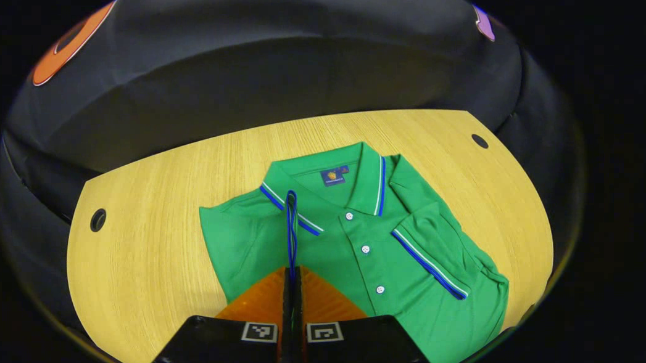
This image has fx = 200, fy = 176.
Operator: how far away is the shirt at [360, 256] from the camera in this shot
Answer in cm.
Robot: 18.8 cm
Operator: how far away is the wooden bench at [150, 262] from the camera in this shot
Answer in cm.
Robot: 15.8 cm
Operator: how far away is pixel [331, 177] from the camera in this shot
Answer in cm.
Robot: 25.7 cm
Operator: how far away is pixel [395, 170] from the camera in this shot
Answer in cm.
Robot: 25.4 cm
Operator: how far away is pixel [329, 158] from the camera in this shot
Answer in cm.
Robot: 27.3 cm
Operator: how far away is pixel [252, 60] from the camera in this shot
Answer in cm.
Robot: 21.7 cm
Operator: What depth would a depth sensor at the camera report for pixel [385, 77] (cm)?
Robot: 31.1 cm
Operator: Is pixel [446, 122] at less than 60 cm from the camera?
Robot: Yes
